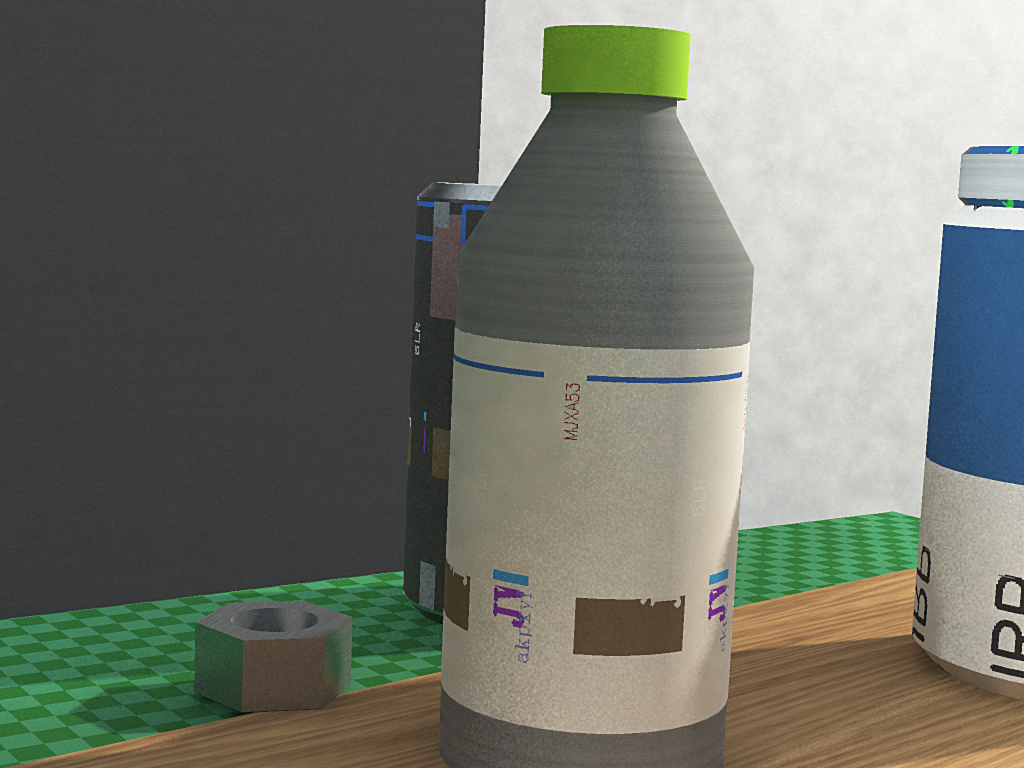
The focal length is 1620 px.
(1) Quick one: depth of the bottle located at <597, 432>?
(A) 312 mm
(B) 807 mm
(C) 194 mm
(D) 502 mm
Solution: A
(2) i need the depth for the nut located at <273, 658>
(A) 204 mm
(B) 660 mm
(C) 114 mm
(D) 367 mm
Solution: D
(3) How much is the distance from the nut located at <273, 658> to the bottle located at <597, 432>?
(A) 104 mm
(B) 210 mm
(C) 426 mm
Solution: A
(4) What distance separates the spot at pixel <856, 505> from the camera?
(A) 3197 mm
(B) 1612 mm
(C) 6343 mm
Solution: A
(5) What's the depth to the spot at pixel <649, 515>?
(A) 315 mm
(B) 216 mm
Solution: A
